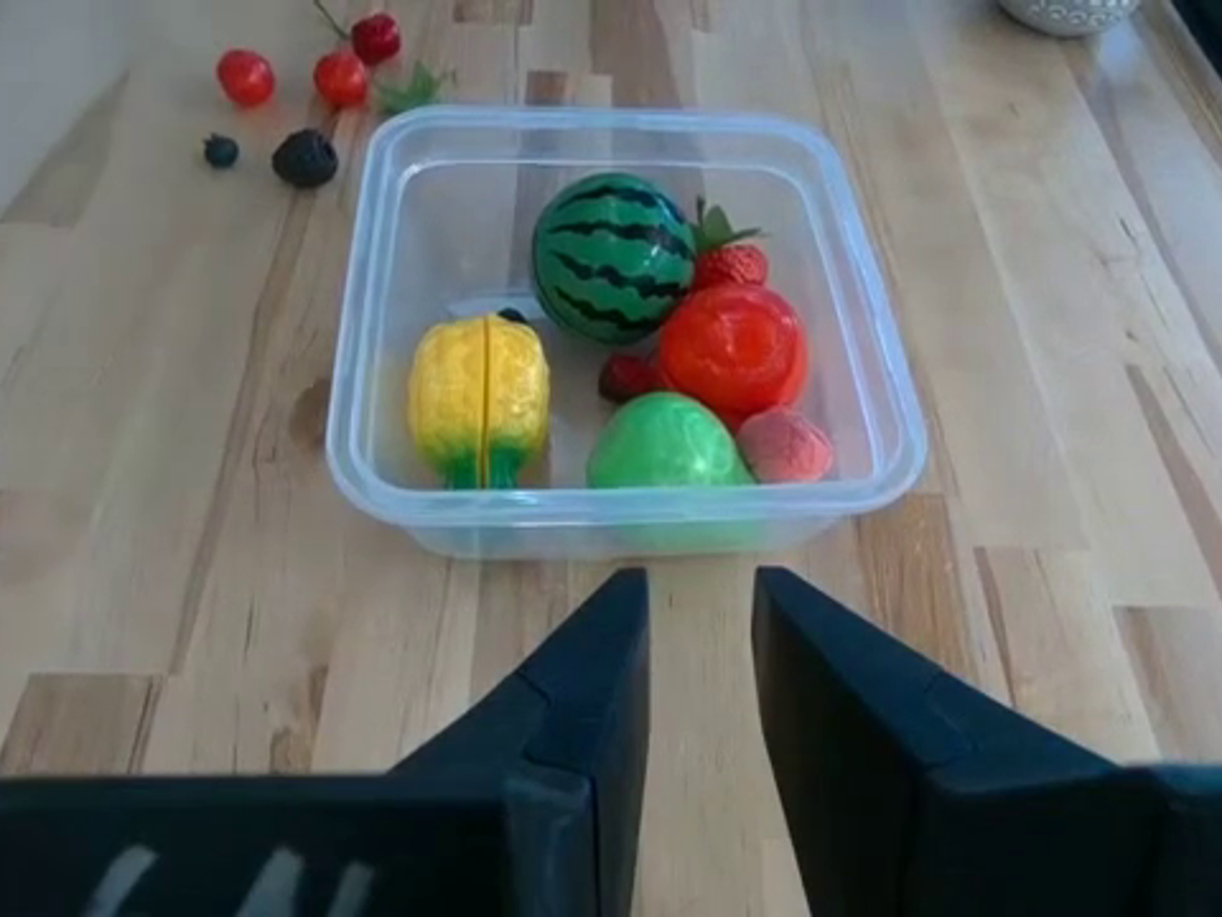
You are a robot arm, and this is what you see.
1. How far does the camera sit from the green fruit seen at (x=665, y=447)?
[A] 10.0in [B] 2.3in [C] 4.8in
A
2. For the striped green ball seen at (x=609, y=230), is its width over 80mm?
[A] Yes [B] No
B
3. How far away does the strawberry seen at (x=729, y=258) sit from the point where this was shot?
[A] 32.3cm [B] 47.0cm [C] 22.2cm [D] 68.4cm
A
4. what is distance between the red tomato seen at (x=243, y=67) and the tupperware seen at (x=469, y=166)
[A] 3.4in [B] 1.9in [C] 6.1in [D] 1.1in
C
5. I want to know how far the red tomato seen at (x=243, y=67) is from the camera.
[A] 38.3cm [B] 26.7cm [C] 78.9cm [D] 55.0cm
A
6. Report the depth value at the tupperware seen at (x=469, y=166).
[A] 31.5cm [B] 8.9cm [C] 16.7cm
A
